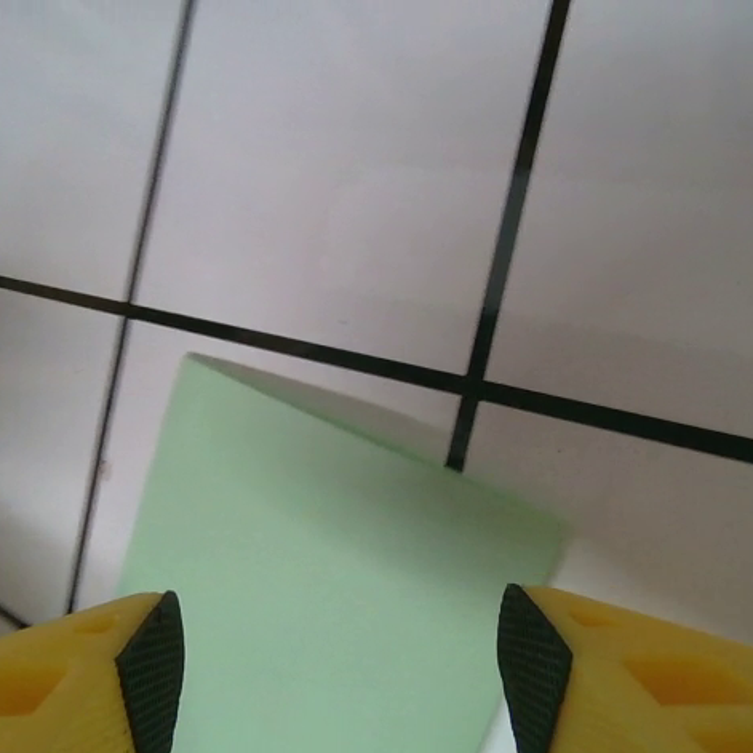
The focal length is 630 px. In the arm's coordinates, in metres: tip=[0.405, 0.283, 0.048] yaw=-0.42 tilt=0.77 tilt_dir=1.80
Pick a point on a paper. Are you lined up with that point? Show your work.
Paper: at (328, 606)
Where the gripper would land if lowered vertically: (434, 583)
Gap right in the image ≈ -0.025 m
Gap up in the image ≈ -0.007 m
Image right, in the arm's axes = (cos(yaw), sin(yaw)) = (cos(-0.42), sin(-0.42)) = (0.913, -0.408)
Image up, in the arm's axes = (-sin(yaw), cos(yaw)) = (0.408, 0.913)
Move = gap right × image right + gap up × image up = -0.025 × (0.913, -0.408) + (-0.007) × (0.408, 0.913) = (-0.026, 0.004) m
Goal = tip + move = (0.405, 0.283) + (-0.026, 0.004) = (0.379, 0.287) m
Distance to move = √((-0.026)² + 0.004²) = 0.026 m
Lined up (within 0.02 m)? 0.026 ≥ 0.02, so no
